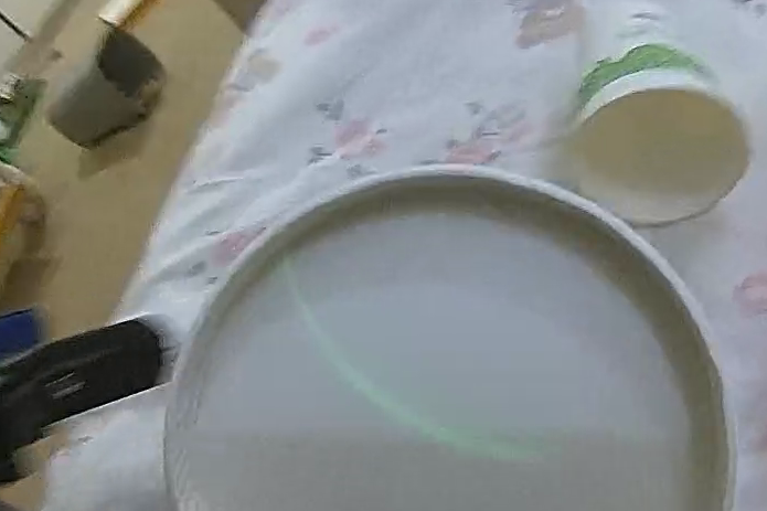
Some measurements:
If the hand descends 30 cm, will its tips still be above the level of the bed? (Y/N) N
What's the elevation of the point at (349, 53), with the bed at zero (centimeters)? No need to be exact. 0
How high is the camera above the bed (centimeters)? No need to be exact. 23
